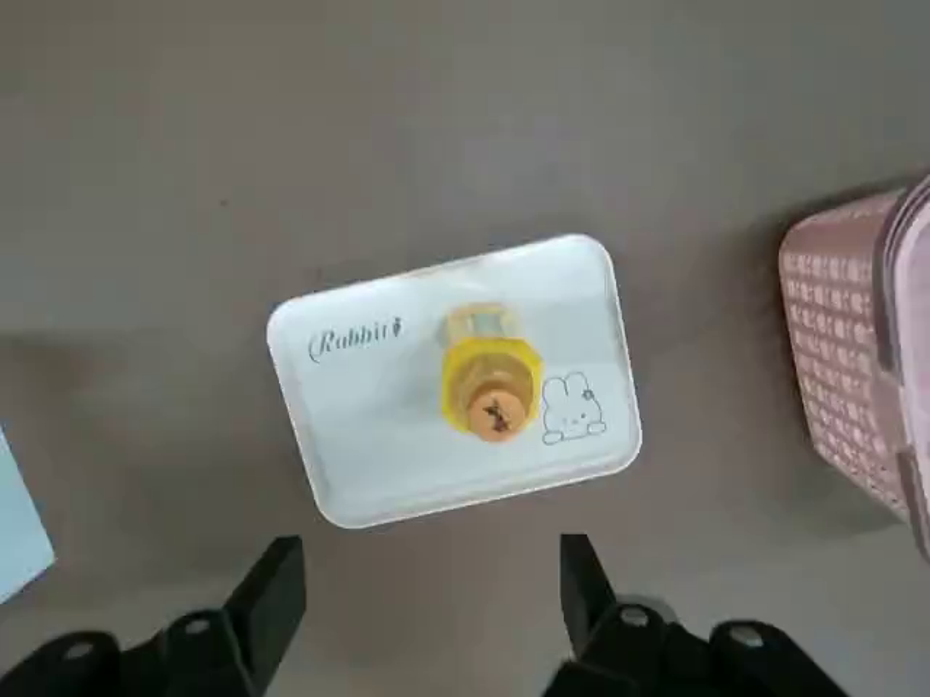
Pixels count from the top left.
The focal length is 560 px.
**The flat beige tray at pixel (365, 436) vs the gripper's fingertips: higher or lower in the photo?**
The flat beige tray at pixel (365, 436) is higher in the photo.

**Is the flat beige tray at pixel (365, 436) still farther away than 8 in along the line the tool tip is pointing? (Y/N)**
Y

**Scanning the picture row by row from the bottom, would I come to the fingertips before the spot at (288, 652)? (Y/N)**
N.

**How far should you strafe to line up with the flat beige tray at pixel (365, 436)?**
8.6 cm left, approximately.

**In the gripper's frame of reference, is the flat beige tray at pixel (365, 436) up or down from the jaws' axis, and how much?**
The gripper should go 6.5 cm down.

